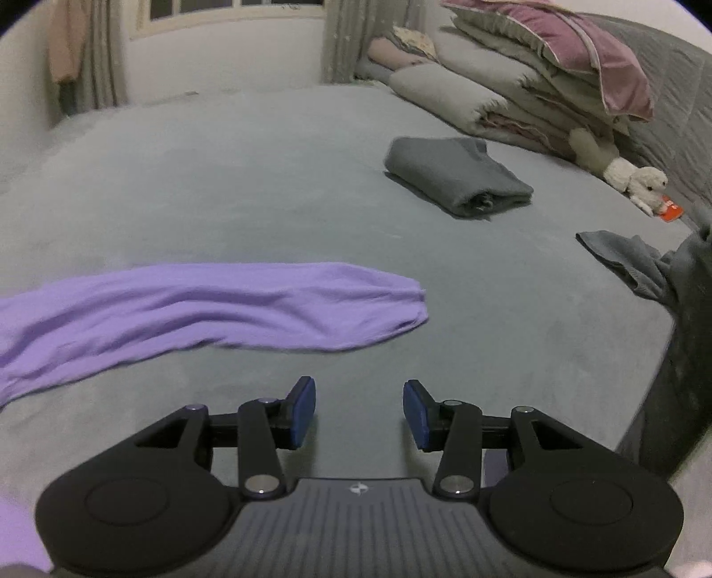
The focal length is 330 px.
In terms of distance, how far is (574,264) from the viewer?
1.103ft

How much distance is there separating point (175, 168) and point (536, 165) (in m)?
0.71

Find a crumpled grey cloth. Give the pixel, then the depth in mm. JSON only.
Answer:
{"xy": [631, 262], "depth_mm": 328}

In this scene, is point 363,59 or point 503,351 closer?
point 503,351

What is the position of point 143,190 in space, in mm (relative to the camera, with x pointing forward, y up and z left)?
(361, 160, 294)

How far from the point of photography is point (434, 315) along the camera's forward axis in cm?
24.9

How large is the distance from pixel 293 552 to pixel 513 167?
0.69 metres

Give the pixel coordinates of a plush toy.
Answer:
[631, 177]

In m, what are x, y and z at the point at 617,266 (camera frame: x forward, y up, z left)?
(0.333, 0.053, -0.339)

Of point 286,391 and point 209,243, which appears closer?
point 286,391

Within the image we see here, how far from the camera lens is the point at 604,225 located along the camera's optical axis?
0.44 meters

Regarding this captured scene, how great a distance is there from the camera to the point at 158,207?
12.95 inches

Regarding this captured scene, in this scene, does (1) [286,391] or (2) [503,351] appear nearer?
(1) [286,391]

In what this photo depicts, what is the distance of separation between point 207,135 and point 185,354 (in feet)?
1.76

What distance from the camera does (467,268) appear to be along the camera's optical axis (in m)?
0.30

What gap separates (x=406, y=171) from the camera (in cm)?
40.7

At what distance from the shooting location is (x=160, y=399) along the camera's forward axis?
0.559 ft

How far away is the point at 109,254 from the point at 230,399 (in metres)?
0.22

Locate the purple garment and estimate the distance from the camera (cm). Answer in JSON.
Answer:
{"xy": [232, 306], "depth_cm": 22.0}

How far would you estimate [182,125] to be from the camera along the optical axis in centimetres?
60.3

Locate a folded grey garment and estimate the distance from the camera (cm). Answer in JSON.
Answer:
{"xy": [458, 177], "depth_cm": 37.5}
